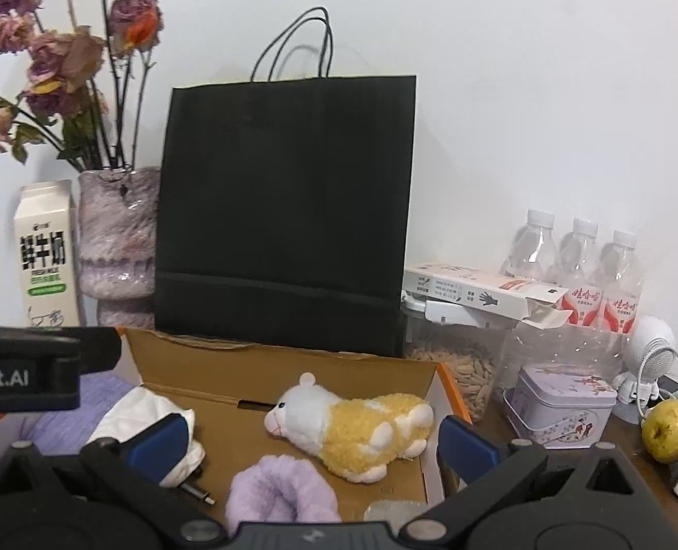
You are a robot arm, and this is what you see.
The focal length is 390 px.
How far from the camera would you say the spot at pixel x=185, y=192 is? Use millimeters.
358 mm
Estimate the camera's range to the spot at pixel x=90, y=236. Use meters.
0.360 m
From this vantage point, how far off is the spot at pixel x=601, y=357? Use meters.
0.380 m
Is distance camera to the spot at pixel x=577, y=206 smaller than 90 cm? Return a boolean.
true
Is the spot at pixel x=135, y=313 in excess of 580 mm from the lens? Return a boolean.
false
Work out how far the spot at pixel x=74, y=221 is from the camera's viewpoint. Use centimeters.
36.7 cm
